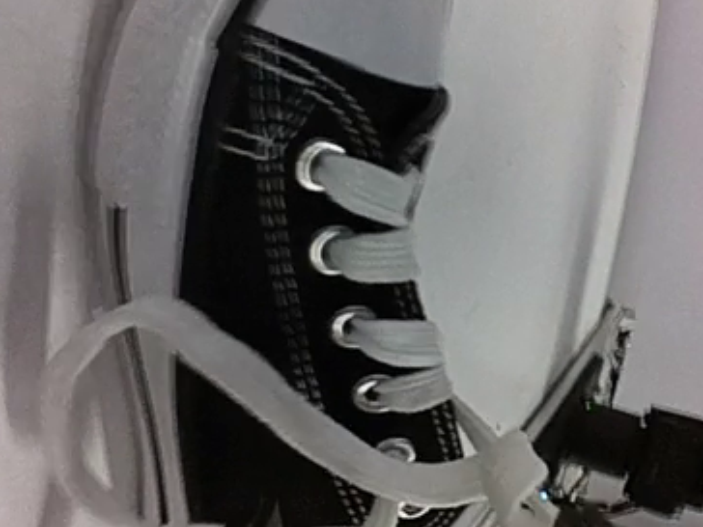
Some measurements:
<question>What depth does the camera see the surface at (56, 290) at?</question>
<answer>11.8 cm</answer>
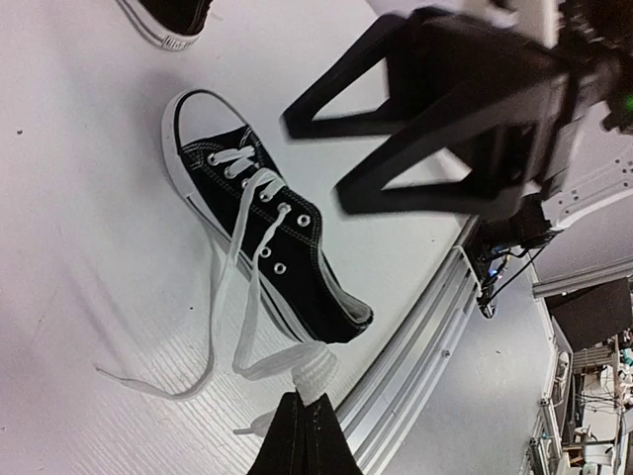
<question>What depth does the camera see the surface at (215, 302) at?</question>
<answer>25.9 cm</answer>
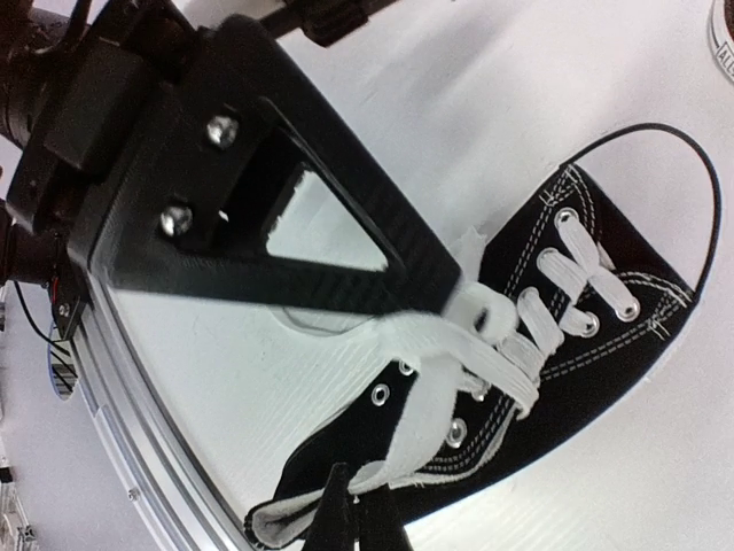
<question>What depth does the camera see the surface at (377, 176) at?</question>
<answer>8.5 cm</answer>
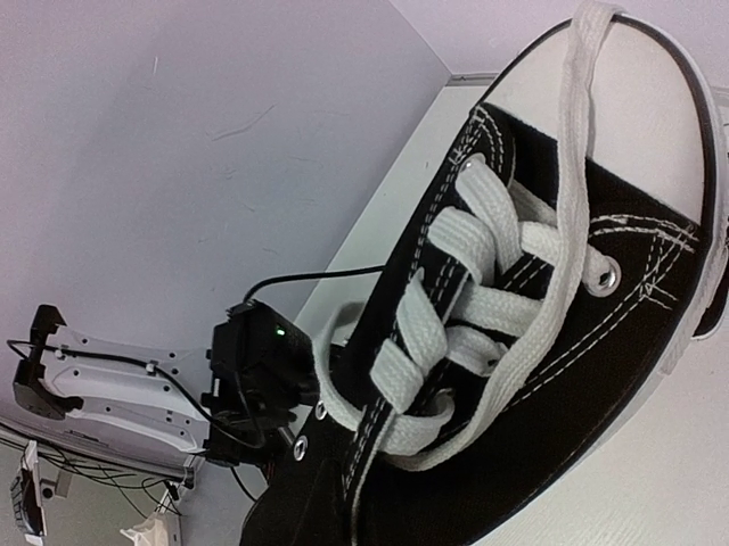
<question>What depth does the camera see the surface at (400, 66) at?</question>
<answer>70.7 cm</answer>
